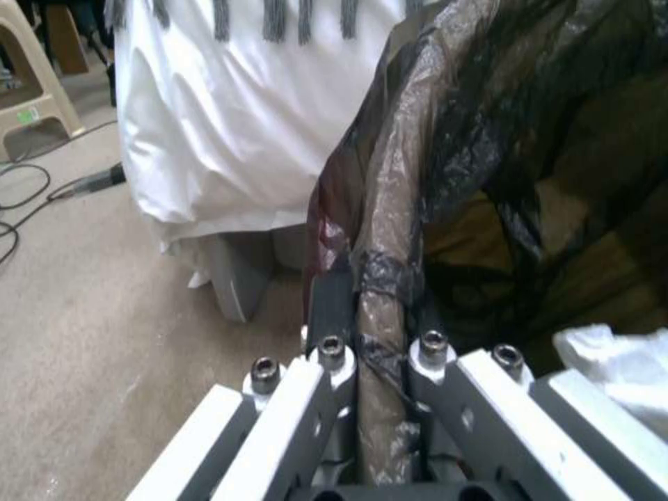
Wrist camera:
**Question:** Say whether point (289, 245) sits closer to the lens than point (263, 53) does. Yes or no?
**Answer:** No

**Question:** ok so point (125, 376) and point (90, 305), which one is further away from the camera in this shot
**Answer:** Point (90, 305)

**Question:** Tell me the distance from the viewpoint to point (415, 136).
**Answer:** 12.8 cm

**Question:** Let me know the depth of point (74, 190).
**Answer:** 103.0 cm

